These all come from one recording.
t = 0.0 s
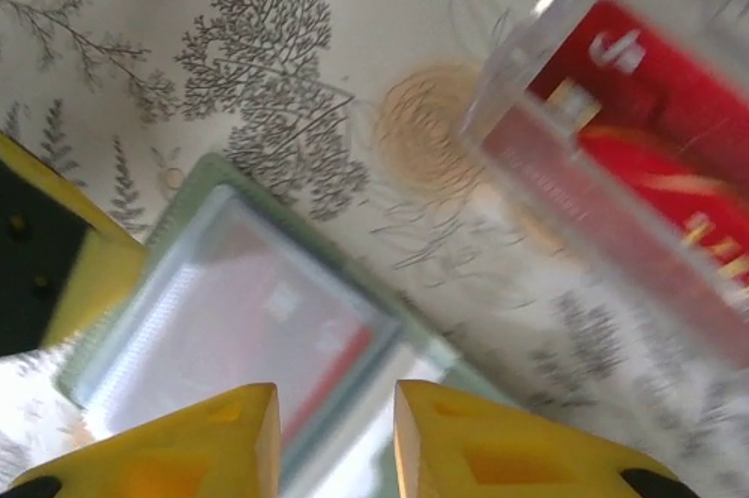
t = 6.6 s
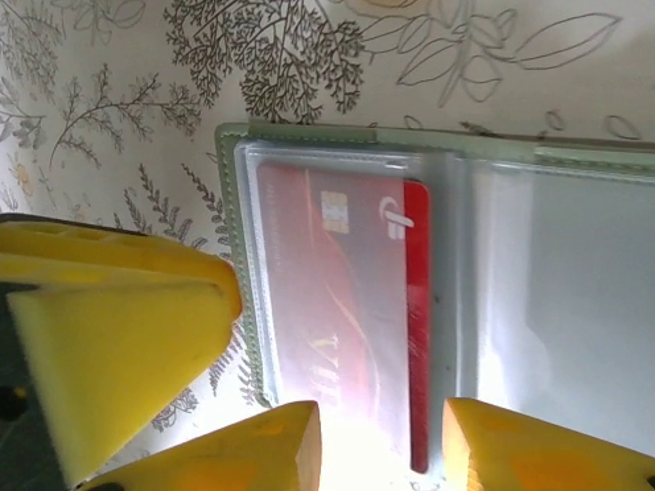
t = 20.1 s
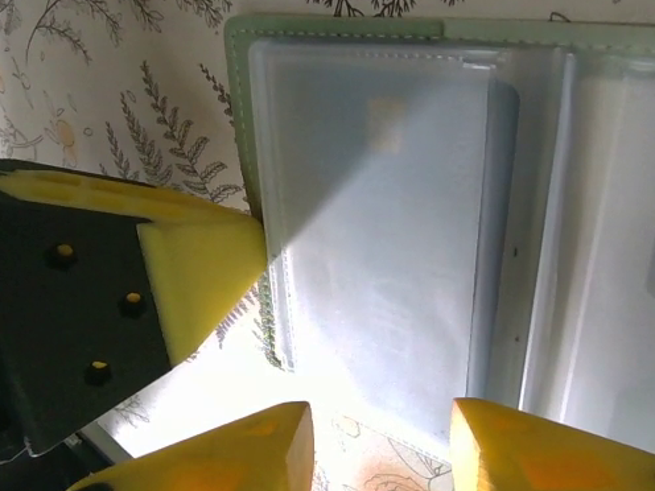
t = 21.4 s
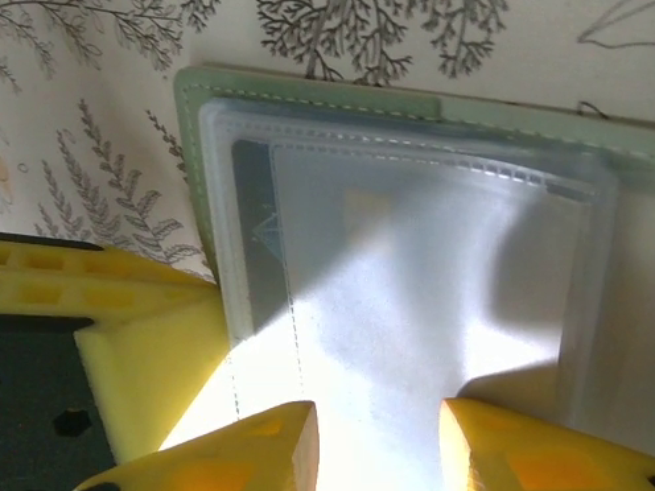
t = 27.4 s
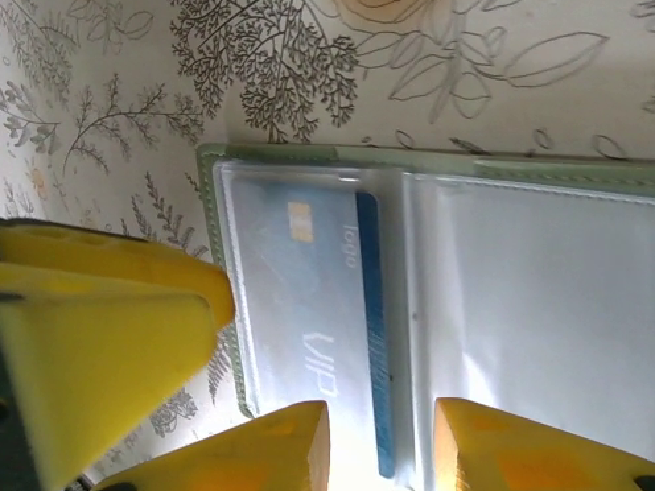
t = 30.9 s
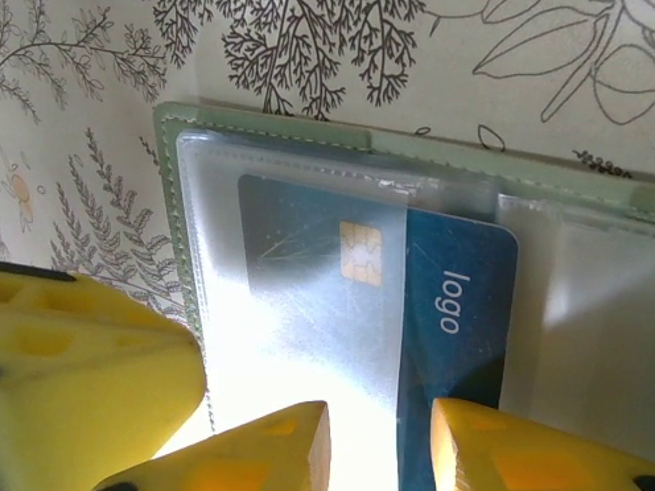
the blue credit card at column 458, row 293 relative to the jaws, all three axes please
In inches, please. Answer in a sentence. Your fingertips get to the blue credit card at column 458, row 293 if you move the hand 0.5 inches to the right, 1.1 inches up and 0.0 inches forward.
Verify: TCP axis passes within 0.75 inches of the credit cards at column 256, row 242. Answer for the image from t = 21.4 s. No
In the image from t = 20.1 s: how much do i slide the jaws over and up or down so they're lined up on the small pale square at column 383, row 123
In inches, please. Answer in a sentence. Getting the TCP in line with the small pale square at column 383, row 123 takes 0.0 inches to the right and 1.9 inches up.
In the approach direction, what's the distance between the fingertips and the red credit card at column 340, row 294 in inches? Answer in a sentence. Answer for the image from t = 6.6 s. Along the tool axis, the red credit card at column 340, row 294 sits beyond the tool tip by 2.1 inches.
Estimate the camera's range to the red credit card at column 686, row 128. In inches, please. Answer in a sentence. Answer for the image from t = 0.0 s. The camera is separated from the red credit card at column 686, row 128 by 4.8 inches.
